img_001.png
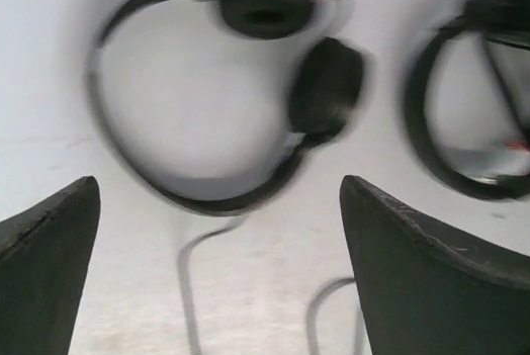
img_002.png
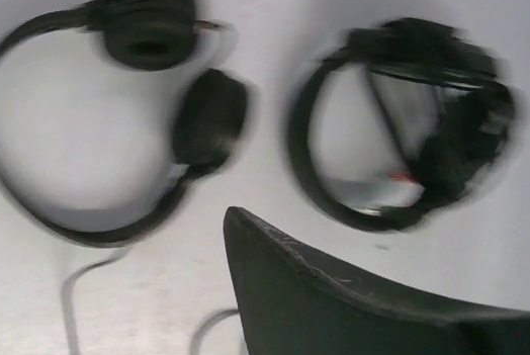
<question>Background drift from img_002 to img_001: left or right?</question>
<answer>Right.</answer>
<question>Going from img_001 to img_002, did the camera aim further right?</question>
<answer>Yes.</answer>
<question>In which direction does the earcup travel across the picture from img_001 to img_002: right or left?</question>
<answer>Left.</answer>
